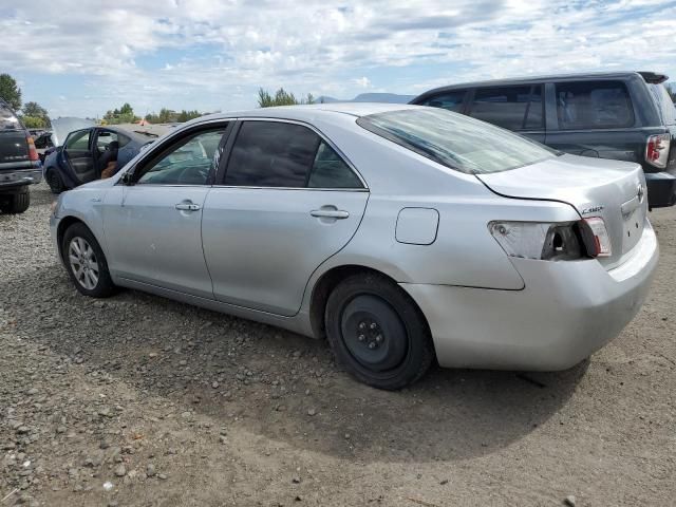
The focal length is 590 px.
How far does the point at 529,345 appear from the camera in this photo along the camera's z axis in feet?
9.05

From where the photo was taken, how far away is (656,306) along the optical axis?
4391 millimetres

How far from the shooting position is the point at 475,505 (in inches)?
94.3

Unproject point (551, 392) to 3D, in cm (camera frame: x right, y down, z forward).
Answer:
(116, 76, 322)

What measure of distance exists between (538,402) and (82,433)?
2.37 metres

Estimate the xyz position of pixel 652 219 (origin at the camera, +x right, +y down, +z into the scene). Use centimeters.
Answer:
(416, -45, 783)

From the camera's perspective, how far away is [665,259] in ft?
18.7

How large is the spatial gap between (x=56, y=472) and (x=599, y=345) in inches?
103

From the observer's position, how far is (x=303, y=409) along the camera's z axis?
3.21 metres

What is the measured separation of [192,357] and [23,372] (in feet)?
3.42

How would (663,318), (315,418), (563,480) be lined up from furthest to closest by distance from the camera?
(663,318)
(315,418)
(563,480)

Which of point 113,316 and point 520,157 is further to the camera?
point 113,316

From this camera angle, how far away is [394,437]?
2.88m

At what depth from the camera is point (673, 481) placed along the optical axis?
248cm

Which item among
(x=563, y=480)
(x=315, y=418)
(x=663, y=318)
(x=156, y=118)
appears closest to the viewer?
(x=563, y=480)

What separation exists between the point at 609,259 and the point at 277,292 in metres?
1.83

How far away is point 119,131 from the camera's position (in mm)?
11117

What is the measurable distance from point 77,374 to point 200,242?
1.11 m

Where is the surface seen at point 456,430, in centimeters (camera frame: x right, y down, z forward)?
(59, 88, 294)

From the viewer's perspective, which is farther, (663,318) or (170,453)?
(663,318)

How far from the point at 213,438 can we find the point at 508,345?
1519 mm

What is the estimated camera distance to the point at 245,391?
3434 millimetres
